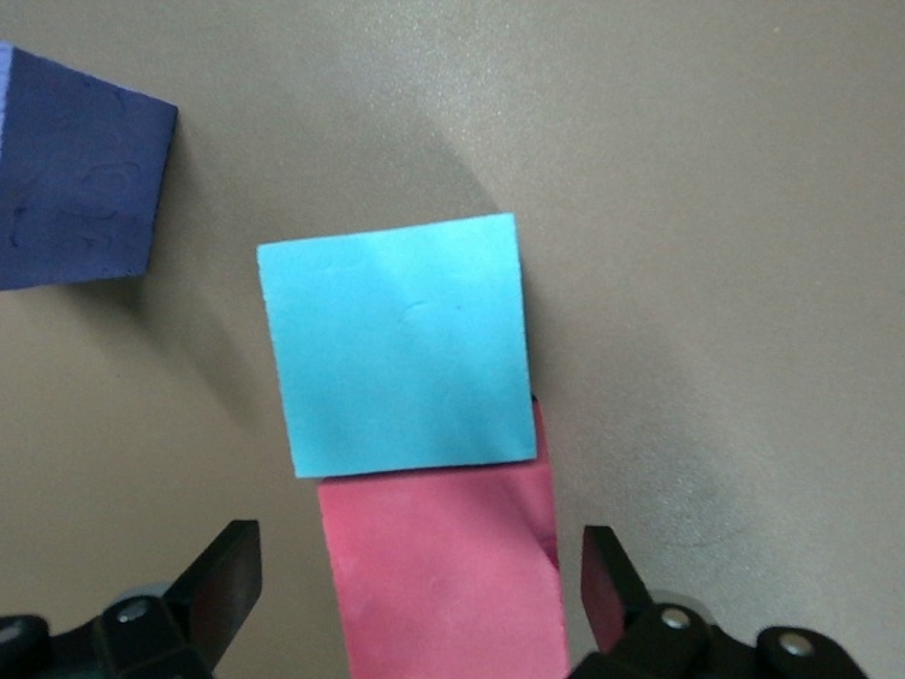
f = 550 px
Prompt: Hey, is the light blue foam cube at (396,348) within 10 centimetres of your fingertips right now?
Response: Yes.

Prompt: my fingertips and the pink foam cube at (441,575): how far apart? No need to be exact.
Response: 2 centimetres.

